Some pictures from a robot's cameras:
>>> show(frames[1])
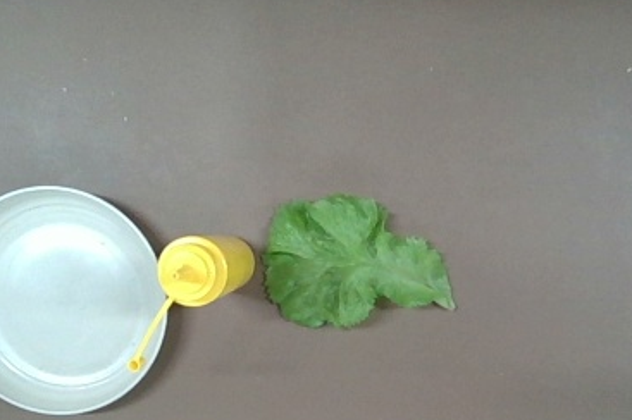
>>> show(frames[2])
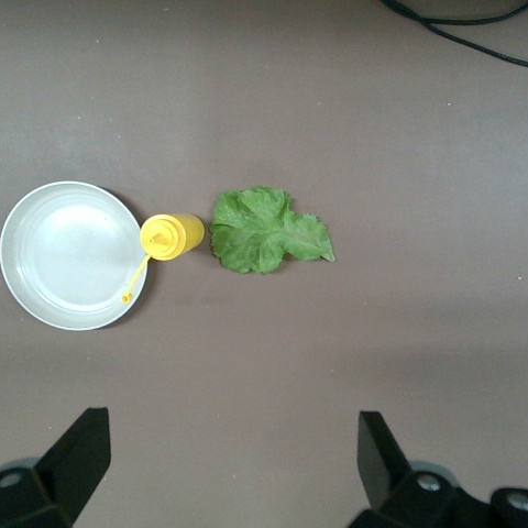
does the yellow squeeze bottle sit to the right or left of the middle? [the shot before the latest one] left
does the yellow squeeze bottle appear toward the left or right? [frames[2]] left
